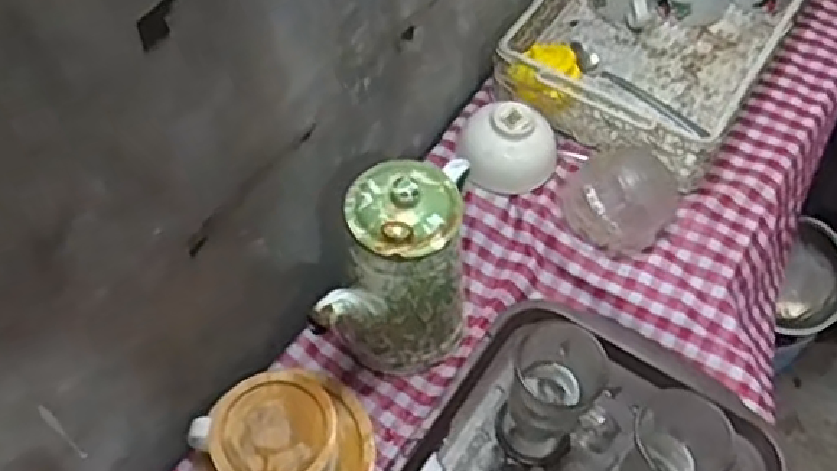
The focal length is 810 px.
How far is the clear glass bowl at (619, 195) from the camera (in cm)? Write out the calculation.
Edges: (654, 154), (586, 242)
Physical span ≈ 11.4 cm
Span in pixels = √((654 - 586)² + (242 - 154)²) = 111 px
Depth = focal length × physical span / span in pixels = 810 × 11.4 / 111 = 83.2 cm
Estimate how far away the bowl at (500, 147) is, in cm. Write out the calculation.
Edges: (455, 149), (557, 149)
Physical span ≈ 11.0 cm
Span in pixels = 557 - 455 = 102 px
Depth = focal length × physical span / span in pixels = 810 × 11.0 / 102 = 87.4 cm
